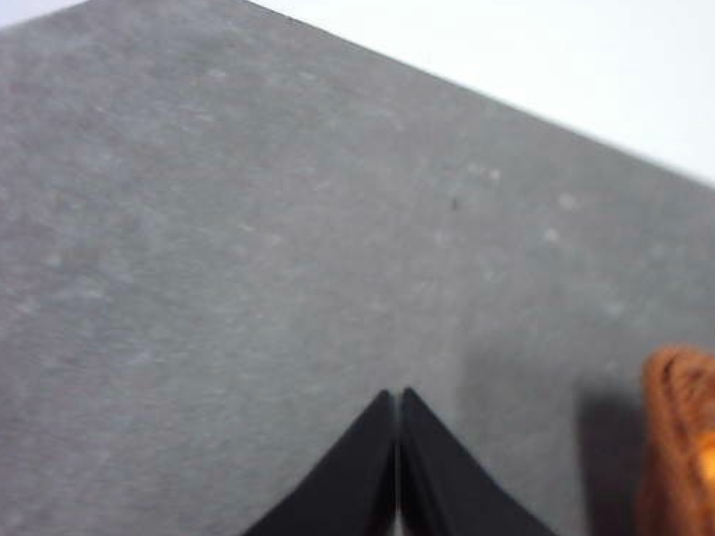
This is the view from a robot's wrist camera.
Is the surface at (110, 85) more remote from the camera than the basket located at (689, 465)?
yes
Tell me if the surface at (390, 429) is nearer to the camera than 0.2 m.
yes
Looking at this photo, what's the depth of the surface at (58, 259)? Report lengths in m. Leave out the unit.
0.315
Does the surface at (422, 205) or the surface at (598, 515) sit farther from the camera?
surface at (422, 205)
